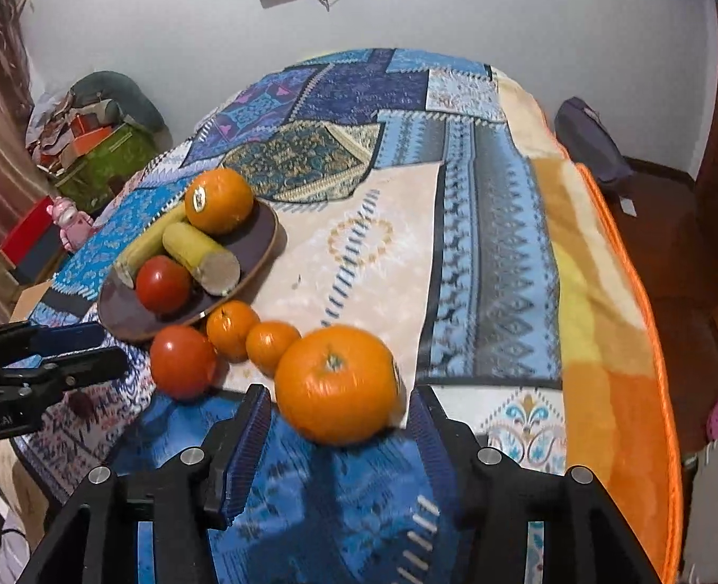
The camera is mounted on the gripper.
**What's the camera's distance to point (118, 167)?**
1189 mm.

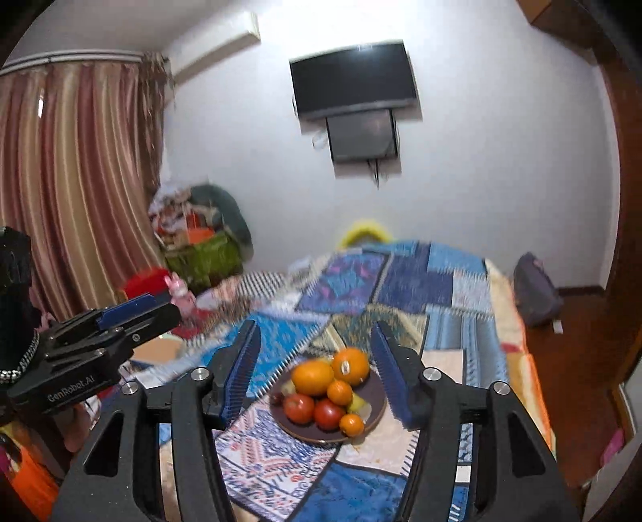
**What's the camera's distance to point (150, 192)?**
1714 mm.

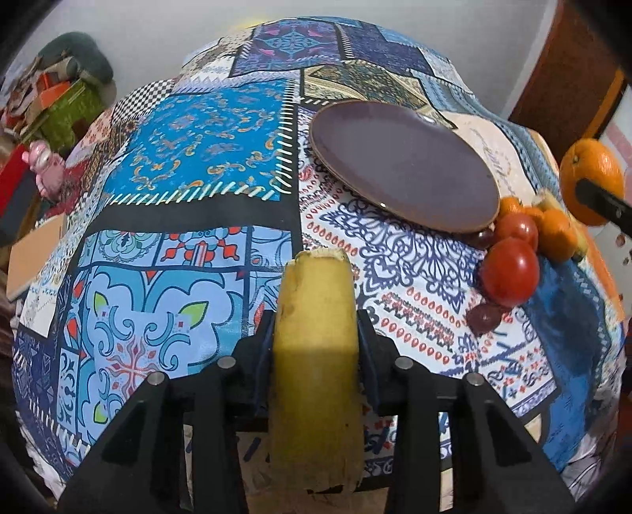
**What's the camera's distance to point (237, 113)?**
243 mm.

